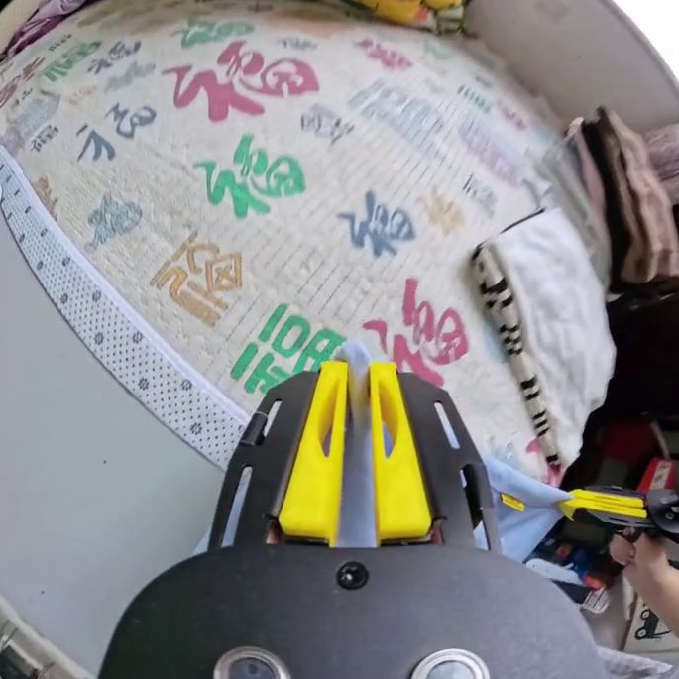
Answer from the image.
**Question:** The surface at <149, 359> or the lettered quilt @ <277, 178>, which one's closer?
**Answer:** the surface at <149, 359>

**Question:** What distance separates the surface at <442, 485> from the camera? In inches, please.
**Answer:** 2.6 inches

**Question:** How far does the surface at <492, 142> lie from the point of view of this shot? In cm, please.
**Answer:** 38.9 centimetres

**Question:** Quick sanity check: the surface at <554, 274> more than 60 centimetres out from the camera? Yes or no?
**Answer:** no

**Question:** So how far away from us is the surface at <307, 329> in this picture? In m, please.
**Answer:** 0.245 metres

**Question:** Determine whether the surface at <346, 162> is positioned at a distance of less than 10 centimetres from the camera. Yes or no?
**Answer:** no

